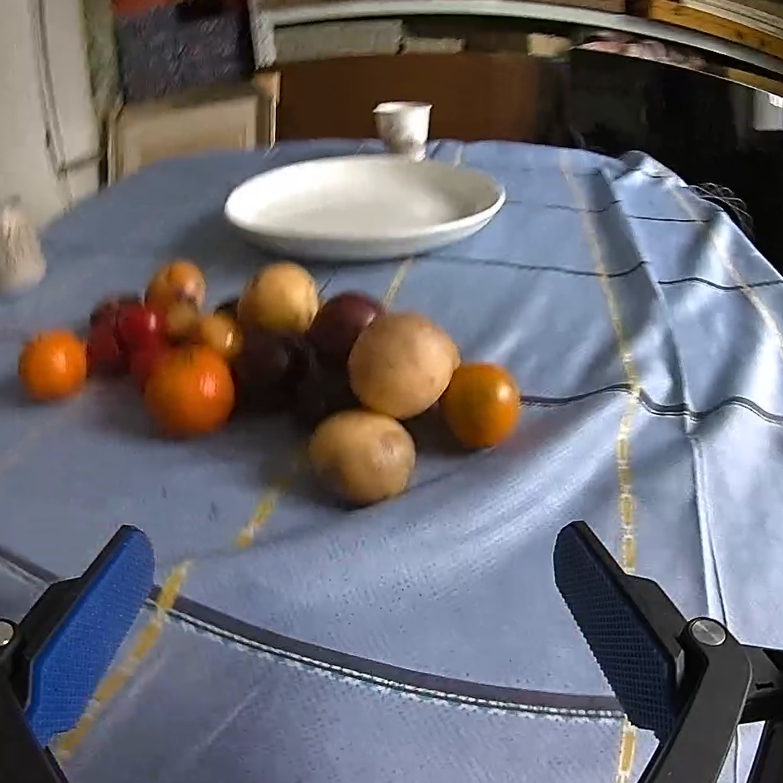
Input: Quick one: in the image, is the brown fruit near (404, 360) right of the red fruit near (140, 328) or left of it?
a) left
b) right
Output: b
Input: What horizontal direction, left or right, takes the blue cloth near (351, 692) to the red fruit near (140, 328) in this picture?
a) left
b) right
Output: a
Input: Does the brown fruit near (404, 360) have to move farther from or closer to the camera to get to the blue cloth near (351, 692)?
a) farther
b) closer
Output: b
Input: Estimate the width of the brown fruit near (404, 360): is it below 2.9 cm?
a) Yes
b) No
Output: b
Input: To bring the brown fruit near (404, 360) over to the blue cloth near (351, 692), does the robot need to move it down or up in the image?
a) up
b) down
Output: b
